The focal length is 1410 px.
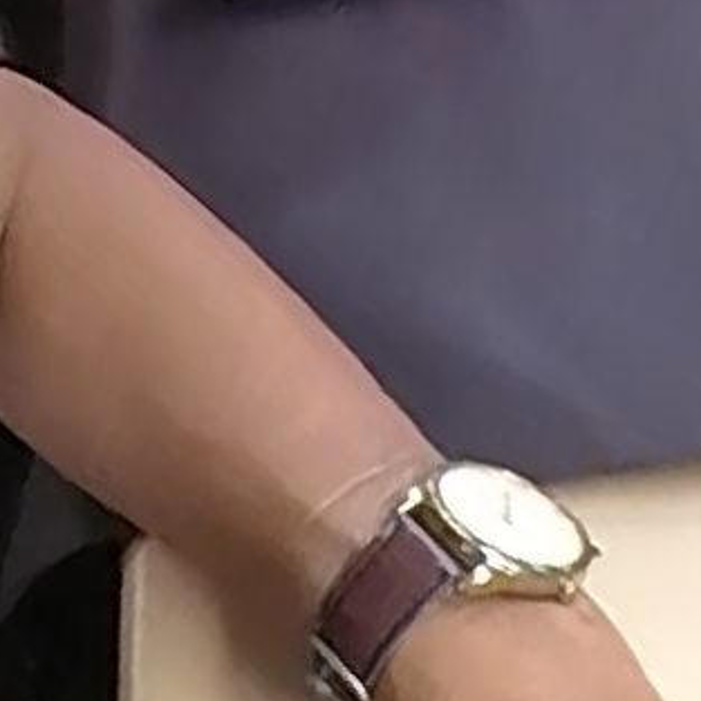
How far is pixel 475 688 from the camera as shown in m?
0.260

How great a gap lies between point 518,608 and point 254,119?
0.309m

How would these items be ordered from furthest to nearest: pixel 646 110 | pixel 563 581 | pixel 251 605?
pixel 646 110, pixel 251 605, pixel 563 581

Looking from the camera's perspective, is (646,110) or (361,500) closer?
(361,500)

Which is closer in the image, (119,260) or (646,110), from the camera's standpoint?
(119,260)

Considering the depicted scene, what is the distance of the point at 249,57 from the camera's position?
1.708 ft

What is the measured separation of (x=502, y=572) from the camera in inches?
10.64

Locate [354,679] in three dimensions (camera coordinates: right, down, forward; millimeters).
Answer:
(1, 64, 274)

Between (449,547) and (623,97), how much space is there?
10.18 inches

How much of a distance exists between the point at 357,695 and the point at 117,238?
0.113 meters

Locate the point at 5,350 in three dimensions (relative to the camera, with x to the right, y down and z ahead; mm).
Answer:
(-77, 0, 322)

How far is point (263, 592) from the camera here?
0.970ft

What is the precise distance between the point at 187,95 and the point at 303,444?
0.287 meters

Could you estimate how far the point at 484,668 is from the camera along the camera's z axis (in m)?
0.263

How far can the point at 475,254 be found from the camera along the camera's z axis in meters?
0.527

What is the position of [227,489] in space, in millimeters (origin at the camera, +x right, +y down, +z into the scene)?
(-25, 29, 293)

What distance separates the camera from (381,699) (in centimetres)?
27.0

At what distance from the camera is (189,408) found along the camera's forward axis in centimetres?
29.6

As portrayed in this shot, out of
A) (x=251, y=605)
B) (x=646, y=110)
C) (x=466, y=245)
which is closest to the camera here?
(x=251, y=605)

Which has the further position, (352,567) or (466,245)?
(466,245)

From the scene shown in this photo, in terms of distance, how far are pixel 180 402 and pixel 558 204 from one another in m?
0.248

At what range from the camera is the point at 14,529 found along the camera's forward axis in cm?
81.9

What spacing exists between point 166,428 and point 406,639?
0.070 m
